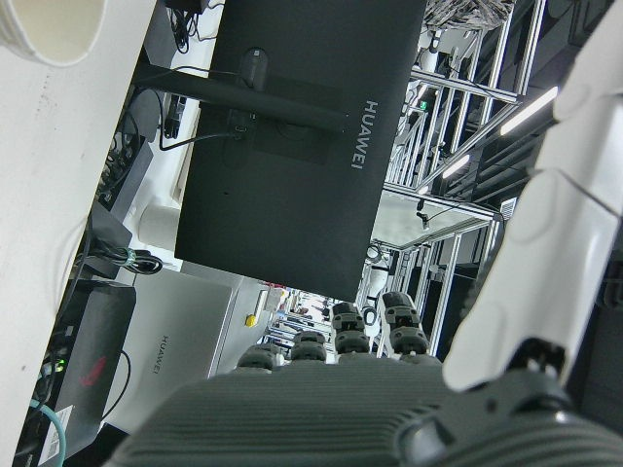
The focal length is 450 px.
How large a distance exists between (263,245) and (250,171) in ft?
0.398

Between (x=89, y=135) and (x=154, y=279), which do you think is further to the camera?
(x=154, y=279)

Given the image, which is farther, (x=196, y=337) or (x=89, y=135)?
(x=196, y=337)

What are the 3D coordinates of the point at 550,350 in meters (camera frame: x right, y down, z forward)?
(0.039, 0.019, 0.074)

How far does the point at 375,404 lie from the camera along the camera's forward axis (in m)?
0.095

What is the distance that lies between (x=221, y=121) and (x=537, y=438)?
0.720m

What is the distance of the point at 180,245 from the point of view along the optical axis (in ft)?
2.504

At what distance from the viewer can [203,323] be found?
2.661ft

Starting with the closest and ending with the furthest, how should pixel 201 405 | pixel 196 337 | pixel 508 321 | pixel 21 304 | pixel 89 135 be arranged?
pixel 508 321
pixel 201 405
pixel 21 304
pixel 89 135
pixel 196 337

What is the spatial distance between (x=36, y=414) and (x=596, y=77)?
691 mm

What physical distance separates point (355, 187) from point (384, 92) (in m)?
0.153

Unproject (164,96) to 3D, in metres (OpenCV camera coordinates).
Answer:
(-0.264, -0.250, 0.806)

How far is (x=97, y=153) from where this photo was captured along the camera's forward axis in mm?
501

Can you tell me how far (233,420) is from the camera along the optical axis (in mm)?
94

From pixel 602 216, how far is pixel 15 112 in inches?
16.64

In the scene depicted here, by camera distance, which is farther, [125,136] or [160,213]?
[160,213]

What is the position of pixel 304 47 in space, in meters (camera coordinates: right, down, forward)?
(-0.014, -0.299, 0.710)

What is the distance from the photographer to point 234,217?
0.740 metres

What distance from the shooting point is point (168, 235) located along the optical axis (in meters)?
0.852

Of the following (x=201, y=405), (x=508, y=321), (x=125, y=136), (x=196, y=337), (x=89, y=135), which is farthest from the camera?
(x=196, y=337)

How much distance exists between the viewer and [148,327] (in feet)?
2.765

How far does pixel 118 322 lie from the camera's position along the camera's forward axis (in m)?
0.726
